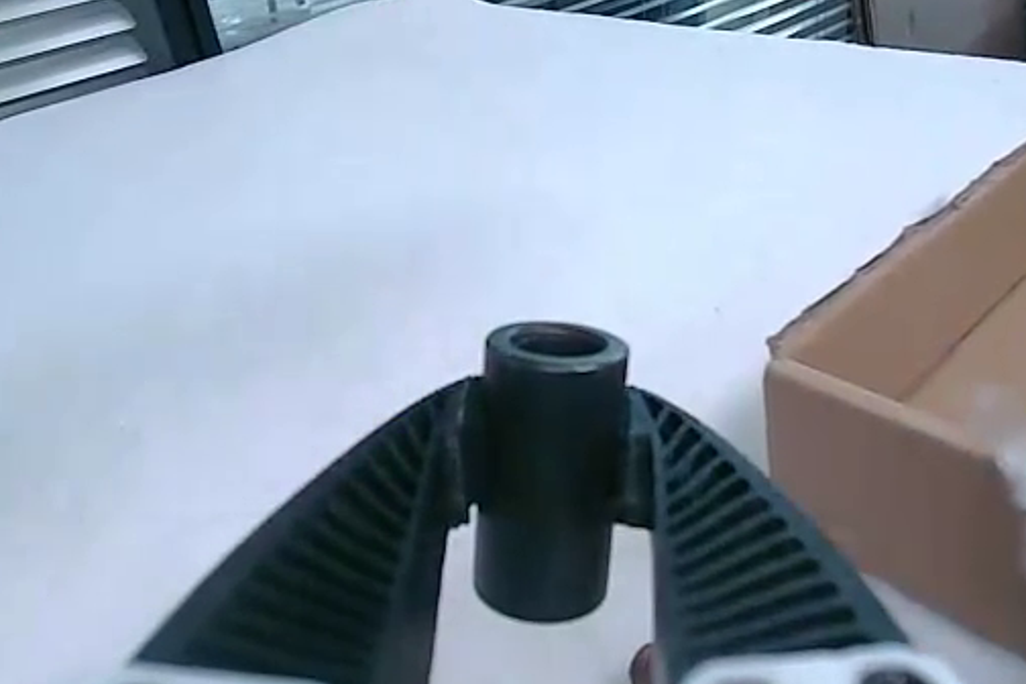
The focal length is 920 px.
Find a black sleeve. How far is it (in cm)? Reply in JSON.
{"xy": [548, 507], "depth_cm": 11.3}
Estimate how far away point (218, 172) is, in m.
0.415
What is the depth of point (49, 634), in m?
0.186
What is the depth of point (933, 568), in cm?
15.1
